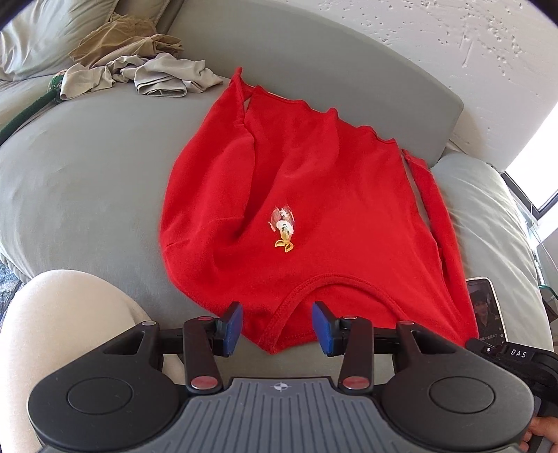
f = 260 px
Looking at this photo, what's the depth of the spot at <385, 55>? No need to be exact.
49 cm
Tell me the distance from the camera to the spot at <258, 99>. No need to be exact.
47 cm
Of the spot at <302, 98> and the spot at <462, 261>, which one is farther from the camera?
The spot at <302, 98>
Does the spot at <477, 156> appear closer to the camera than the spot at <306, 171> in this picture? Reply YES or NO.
NO
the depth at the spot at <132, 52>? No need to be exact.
37 cm
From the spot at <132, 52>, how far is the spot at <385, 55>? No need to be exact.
60 cm
